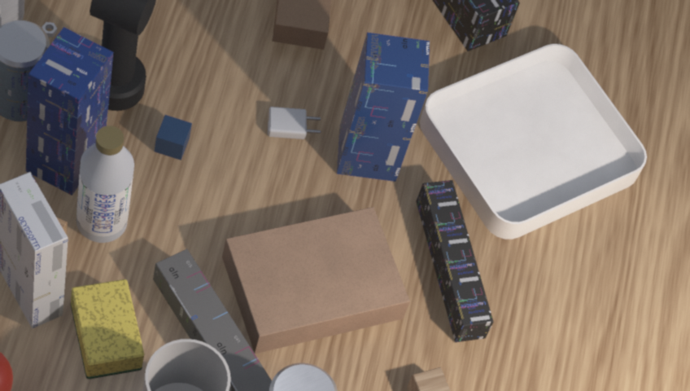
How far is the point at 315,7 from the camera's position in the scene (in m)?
2.318

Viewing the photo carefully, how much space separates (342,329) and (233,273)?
0.141 m

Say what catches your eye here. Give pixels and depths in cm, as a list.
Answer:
- box (314, 279): 211.2 cm

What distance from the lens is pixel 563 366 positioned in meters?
2.159

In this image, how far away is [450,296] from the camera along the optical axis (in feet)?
7.049

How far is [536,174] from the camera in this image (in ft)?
7.501

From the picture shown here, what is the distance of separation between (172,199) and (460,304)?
1.184ft

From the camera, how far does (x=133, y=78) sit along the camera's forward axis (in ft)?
7.298

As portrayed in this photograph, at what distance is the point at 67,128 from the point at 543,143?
61.1 cm

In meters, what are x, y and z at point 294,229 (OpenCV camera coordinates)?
(-0.058, 0.039, 2.142)

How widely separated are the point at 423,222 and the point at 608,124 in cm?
29.4

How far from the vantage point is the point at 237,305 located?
2.131 metres

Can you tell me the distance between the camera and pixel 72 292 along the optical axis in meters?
2.064

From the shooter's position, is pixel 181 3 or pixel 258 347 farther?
pixel 181 3

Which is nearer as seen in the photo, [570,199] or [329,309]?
[329,309]

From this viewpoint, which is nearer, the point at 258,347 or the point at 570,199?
the point at 258,347

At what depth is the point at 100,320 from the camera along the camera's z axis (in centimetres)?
205.0

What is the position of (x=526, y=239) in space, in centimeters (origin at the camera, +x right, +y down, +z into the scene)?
(21.9, 5.4, 223.9)
